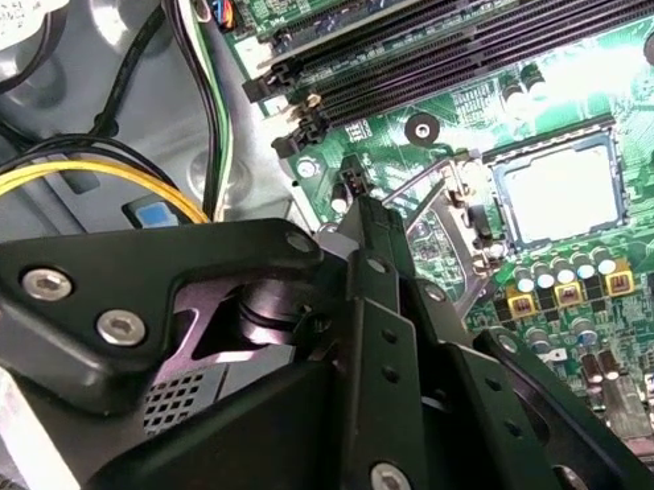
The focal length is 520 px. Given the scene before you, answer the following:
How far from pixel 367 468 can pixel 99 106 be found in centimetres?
18.8

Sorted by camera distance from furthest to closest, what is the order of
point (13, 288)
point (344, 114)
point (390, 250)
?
point (344, 114), point (390, 250), point (13, 288)

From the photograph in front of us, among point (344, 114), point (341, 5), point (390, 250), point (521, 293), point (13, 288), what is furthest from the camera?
point (521, 293)

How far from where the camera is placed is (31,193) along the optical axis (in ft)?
0.725

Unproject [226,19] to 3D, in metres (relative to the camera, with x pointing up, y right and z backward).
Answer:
(0.066, -0.030, -0.156)

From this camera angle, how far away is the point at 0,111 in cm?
21.1

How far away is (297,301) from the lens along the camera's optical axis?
0.113 metres

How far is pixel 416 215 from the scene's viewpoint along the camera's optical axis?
0.197 m

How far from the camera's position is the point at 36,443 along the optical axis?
2.70 inches

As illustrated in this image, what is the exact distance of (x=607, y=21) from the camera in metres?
0.150

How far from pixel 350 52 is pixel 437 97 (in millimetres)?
33

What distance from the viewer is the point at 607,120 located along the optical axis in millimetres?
167

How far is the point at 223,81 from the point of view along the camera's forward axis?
7.37 inches

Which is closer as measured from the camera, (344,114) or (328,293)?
(328,293)

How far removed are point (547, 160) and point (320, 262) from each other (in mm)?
101

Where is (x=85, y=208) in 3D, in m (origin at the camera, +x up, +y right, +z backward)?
(0.016, -0.108, -0.234)

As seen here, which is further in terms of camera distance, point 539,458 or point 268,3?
point 268,3

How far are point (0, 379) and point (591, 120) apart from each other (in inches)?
6.86

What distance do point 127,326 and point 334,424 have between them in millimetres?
33

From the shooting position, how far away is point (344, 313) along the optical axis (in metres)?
0.100

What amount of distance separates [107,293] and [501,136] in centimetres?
14.3

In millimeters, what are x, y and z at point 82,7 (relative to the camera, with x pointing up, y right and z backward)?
(83, -85, -184)

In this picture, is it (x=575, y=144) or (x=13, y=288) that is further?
(x=575, y=144)
